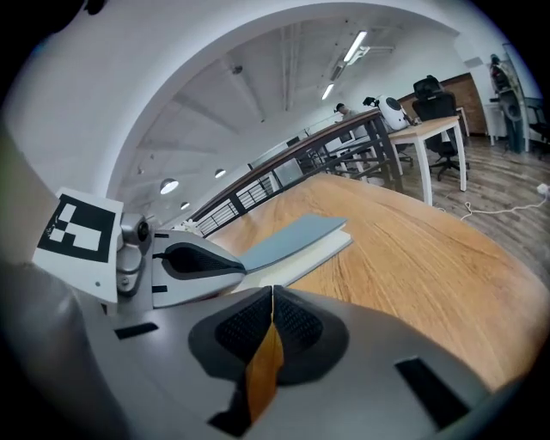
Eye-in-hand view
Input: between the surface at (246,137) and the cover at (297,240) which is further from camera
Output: The more distant is the surface at (246,137).
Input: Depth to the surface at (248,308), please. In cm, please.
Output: Roughly 7.4 cm from the viewpoint.
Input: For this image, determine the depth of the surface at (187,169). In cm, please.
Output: I'd estimate 480.8 cm.
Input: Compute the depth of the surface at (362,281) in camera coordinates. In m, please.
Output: I'd estimate 0.113 m.
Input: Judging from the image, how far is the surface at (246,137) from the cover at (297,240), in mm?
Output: roughly 6095 mm
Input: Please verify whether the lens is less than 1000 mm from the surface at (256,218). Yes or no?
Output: yes
